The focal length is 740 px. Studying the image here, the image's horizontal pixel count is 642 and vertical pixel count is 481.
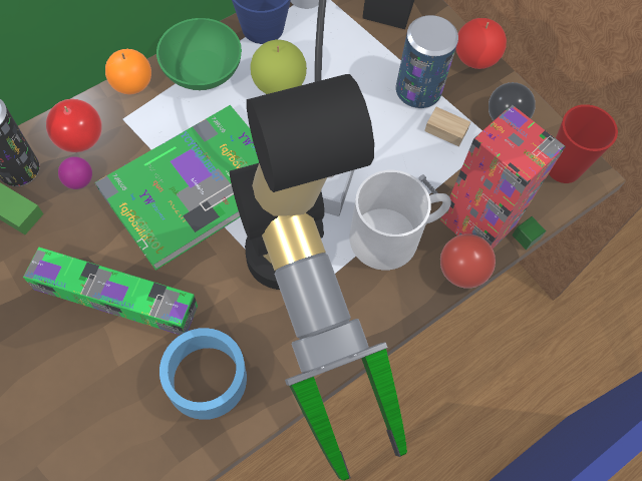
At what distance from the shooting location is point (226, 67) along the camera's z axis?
1049 mm

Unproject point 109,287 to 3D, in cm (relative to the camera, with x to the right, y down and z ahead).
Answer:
(-24.8, 5.5, 86.5)

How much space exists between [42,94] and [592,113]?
96.1cm

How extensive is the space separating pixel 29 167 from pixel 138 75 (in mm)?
188

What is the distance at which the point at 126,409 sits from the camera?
2.780 ft

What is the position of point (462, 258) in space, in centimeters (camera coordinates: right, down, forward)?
(16.9, 2.1, 87.5)

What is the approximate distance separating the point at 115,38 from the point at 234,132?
509mm

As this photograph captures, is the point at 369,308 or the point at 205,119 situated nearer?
the point at 369,308

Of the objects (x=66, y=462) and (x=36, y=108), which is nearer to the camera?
(x=66, y=462)

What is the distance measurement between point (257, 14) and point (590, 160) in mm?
480

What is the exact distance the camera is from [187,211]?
36.87 inches

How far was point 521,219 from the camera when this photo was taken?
38.23 inches

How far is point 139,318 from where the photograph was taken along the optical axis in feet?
2.863

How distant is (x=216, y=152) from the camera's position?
97.5 centimetres

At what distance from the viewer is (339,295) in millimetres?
707

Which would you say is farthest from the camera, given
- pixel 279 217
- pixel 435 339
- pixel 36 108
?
pixel 435 339

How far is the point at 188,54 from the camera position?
3.475 feet
